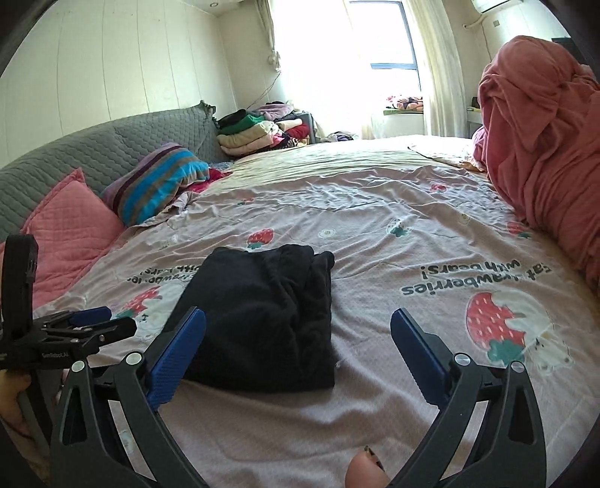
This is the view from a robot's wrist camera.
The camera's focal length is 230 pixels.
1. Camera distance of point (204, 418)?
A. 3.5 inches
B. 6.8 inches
B
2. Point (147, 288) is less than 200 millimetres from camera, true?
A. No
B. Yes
A
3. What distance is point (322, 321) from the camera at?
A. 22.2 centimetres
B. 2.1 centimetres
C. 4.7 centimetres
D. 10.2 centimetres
A
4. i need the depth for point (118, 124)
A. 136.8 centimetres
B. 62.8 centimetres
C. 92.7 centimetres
C
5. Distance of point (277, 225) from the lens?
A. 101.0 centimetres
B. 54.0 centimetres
B
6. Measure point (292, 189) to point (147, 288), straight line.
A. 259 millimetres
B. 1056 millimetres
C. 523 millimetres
C
